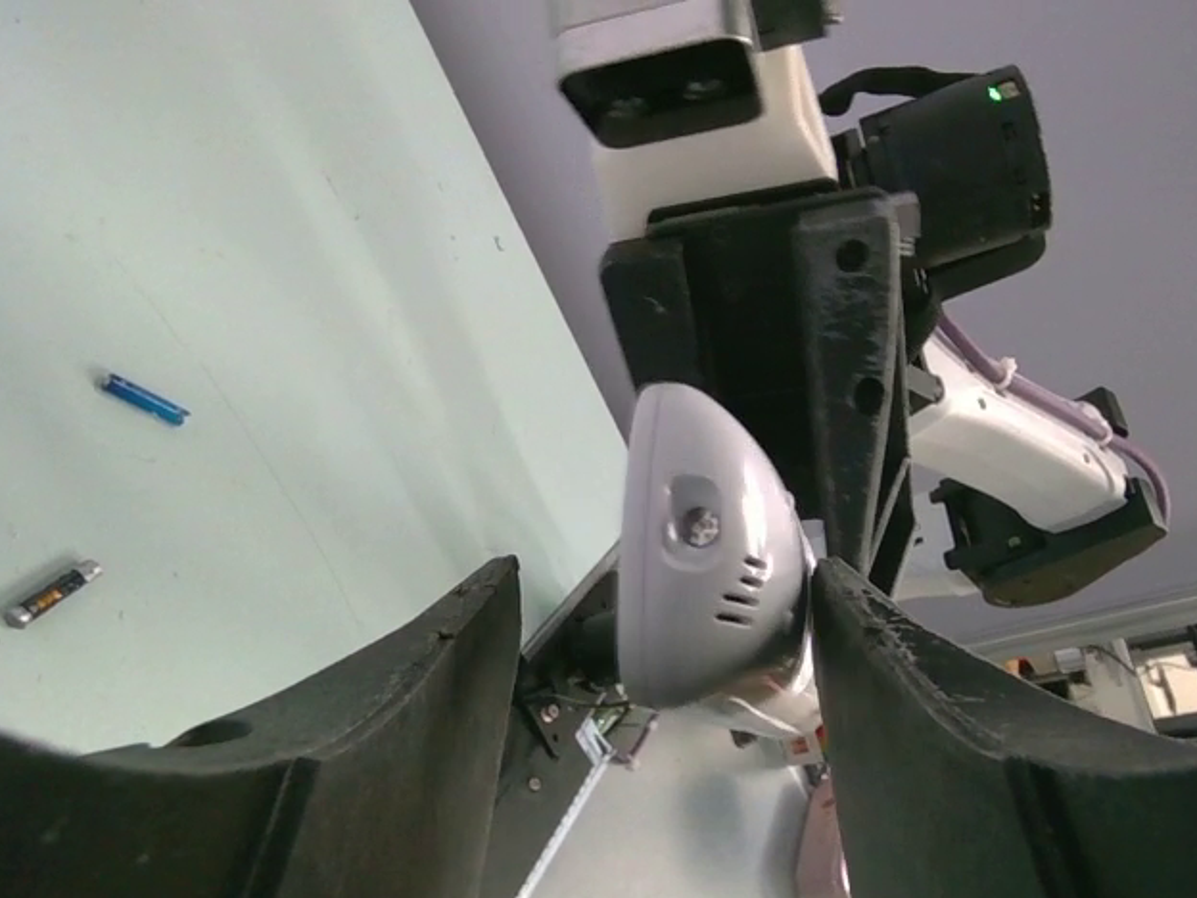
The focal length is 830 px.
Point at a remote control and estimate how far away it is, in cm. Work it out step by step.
Pixel: (708, 557)
Edges: (703, 697), (726, 412)
Apparent span = sqrt((726 - 703)^2 + (697 - 412)^2) = 286 px
Real span ≈ 4.1 cm
Distance = focal length * real span / apparent span = 830 * 4.1 / 286 = 11.9 cm
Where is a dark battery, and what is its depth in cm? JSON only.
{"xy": [52, 593], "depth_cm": 37.6}
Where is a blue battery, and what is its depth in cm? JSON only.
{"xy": [142, 398], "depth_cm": 44.5}
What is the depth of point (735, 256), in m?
0.205
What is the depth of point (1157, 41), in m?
0.695
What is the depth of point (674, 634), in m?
0.113
